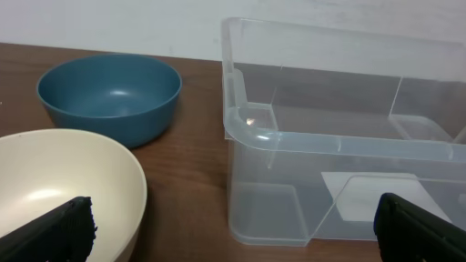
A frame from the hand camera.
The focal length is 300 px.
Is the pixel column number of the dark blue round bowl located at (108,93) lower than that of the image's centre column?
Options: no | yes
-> yes
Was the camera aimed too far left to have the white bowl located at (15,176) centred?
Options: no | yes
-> no
